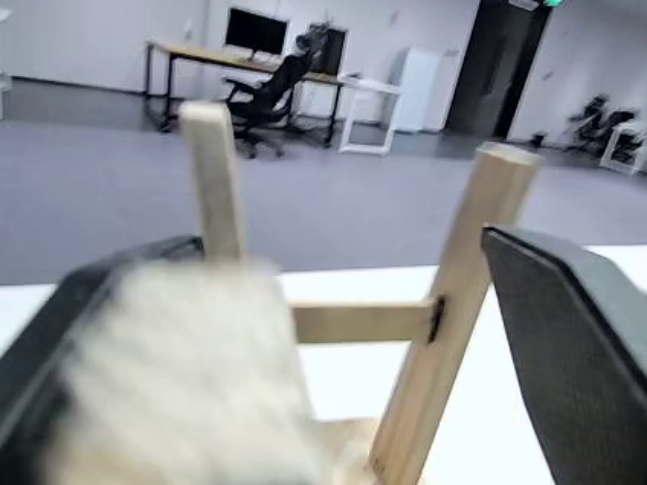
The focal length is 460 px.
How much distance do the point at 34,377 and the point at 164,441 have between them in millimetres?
16

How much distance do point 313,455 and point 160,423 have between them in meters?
0.02

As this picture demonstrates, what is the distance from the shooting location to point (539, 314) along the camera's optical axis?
0.251 ft

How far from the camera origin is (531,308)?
0.08 meters

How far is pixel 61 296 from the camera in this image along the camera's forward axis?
65mm

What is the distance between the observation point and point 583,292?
0.07 metres

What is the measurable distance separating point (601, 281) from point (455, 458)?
1.021 feet

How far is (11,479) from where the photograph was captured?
45 mm

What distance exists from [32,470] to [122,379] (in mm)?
12

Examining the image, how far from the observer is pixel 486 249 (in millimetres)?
99

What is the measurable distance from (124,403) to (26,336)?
0.02 metres

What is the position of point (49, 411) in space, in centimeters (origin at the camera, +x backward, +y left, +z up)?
(-5.0, 3.0, -1.8)

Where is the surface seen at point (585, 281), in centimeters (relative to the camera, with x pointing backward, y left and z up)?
(-6.8, -3.8, -0.6)

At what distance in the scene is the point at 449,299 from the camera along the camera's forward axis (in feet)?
0.71

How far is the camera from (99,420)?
0.05 metres

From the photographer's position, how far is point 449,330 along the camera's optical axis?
0.22m

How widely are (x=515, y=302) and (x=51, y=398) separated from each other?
0.241 feet

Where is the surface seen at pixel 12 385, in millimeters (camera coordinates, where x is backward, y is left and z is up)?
(-51, 35, -16)
